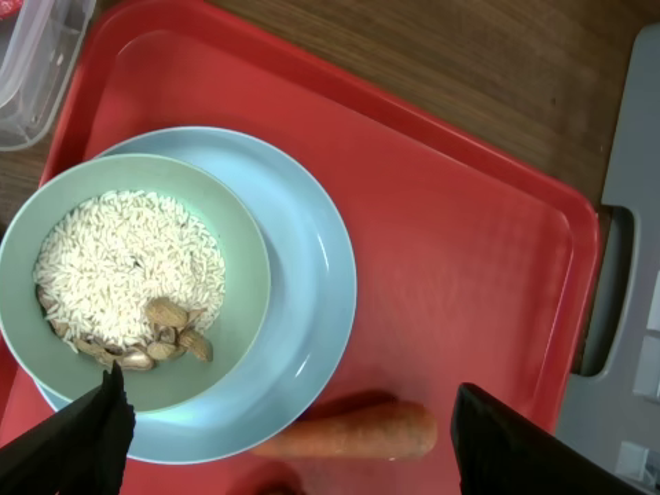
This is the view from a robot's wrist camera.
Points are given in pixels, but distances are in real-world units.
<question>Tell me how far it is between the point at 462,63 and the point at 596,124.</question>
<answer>6.0 inches.</answer>
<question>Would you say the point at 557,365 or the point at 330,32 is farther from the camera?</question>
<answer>The point at 557,365.</answer>
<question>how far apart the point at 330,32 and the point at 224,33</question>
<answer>2.9 inches.</answer>
